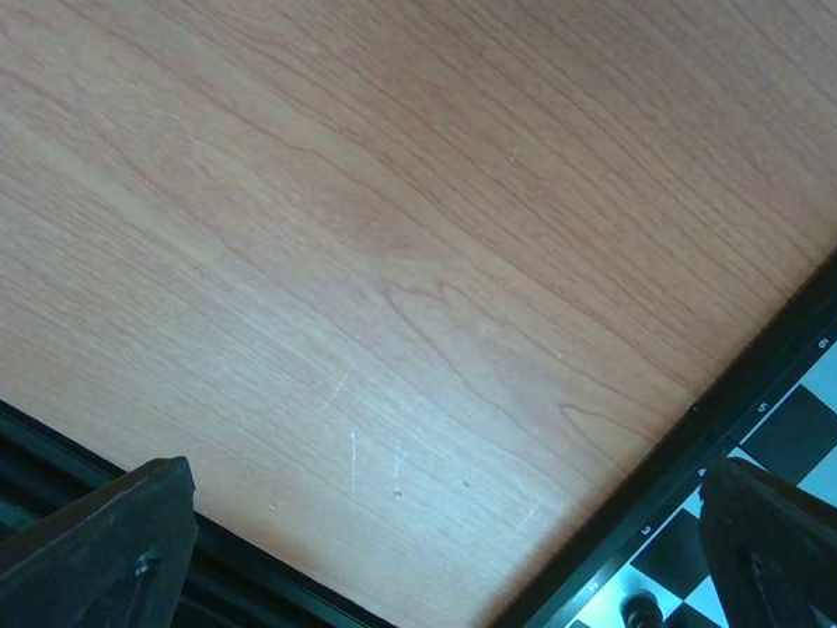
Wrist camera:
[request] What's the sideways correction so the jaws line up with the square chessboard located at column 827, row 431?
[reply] right: 14.7 centimetres
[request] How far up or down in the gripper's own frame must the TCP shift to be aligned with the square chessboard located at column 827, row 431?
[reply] down: 6.4 centimetres
